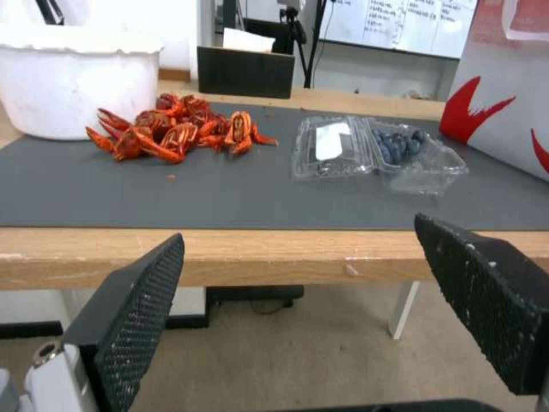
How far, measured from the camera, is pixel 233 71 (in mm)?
653

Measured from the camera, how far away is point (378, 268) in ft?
0.830

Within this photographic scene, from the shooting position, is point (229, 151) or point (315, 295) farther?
point (315, 295)

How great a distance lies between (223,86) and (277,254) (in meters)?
0.503

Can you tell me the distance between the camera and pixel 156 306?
95 mm

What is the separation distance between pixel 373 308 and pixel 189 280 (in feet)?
4.119

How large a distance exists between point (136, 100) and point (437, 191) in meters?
0.417

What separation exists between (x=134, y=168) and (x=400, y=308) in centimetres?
113.4

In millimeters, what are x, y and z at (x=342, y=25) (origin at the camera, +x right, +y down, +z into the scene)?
(616, -1215, 2447)

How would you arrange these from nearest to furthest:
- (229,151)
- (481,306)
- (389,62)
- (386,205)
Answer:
(481,306) → (386,205) → (229,151) → (389,62)

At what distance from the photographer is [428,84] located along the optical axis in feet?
10.218

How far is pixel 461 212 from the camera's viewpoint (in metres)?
0.332

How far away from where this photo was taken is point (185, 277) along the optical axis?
23.0cm

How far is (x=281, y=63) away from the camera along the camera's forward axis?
67.0 centimetres

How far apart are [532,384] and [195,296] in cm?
111.8

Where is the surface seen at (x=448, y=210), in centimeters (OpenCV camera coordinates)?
(20.9, 0.2, 32.9)

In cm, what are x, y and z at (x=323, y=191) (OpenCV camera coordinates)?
(6.0, -1.5, 33.4)

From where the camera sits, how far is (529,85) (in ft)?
1.427

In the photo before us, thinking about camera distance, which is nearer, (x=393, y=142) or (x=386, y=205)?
(x=386, y=205)

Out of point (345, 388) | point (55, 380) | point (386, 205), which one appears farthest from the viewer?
point (345, 388)

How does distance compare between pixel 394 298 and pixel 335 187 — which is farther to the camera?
pixel 394 298

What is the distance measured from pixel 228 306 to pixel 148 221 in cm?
104.1

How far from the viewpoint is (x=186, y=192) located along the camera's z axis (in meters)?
0.300
